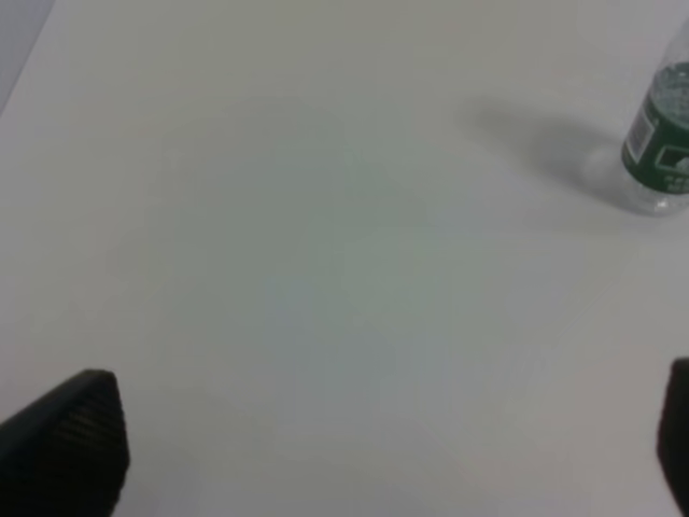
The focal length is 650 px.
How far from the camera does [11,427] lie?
9.8 centimetres

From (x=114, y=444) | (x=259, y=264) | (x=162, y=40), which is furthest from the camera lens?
(x=162, y=40)

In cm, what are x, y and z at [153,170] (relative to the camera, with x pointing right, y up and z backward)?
(-12.8, 5.8, -42.5)

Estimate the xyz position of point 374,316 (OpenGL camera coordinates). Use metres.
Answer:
(0.013, -0.031, -0.360)

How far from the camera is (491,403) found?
0.329 m

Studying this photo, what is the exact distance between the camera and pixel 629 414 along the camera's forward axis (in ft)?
1.070

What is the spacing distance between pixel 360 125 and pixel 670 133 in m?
0.193

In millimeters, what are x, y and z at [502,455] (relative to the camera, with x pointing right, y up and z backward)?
(72, -93, -313)

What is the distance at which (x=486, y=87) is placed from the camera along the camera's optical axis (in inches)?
18.21

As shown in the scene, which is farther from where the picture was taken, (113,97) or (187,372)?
(113,97)

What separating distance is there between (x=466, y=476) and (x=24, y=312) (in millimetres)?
250

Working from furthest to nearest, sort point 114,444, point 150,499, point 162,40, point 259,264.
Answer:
point 162,40 > point 259,264 > point 150,499 > point 114,444

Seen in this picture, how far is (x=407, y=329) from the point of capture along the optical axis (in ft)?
1.165

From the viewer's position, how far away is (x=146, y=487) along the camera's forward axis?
0.303 metres

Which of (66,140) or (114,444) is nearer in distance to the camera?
(114,444)

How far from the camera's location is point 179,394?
0.332 m

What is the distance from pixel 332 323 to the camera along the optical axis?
35.8 cm

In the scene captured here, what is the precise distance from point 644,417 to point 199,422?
21.9 centimetres

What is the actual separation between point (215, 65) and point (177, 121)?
0.060 metres

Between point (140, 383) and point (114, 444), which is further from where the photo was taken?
point (140, 383)

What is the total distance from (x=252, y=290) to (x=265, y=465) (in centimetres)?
10.2

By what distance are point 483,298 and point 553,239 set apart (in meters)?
0.062

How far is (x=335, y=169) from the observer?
424 millimetres
